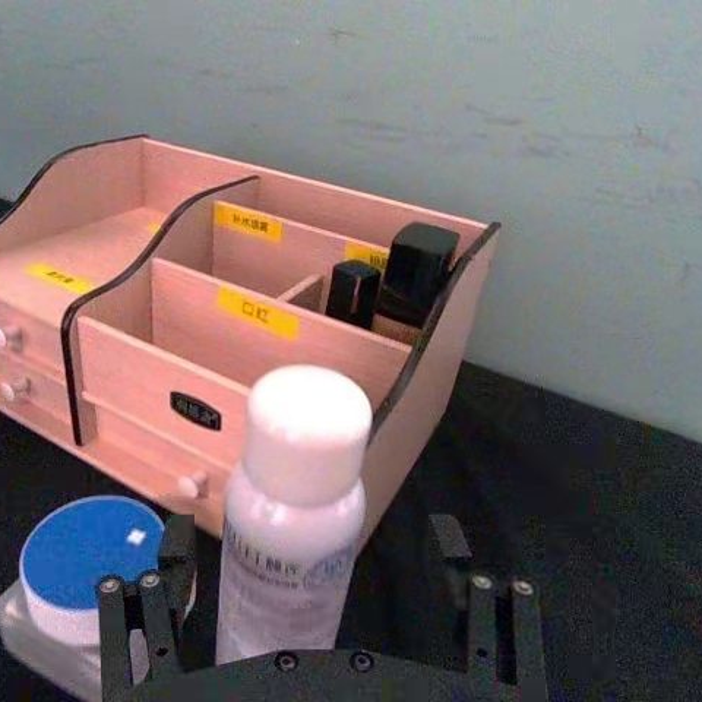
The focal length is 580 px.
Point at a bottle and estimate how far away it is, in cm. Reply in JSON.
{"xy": [296, 497], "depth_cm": 15.8}
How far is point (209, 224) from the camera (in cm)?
36.8
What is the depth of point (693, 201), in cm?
36.0
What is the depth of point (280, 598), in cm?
17.3
